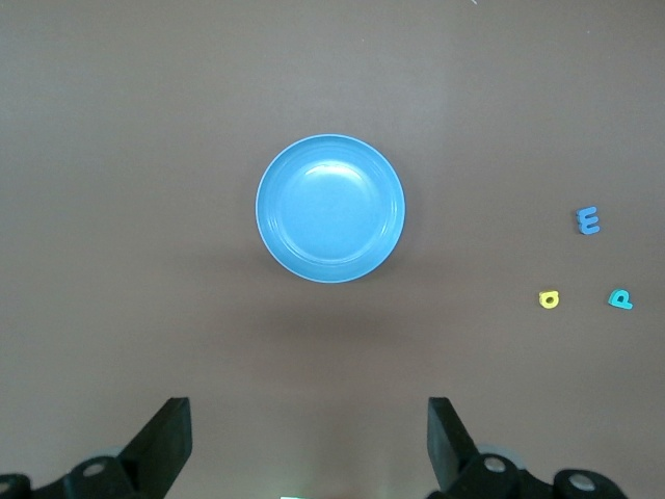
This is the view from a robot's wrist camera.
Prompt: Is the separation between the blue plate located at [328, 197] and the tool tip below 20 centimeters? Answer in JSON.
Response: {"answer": false}

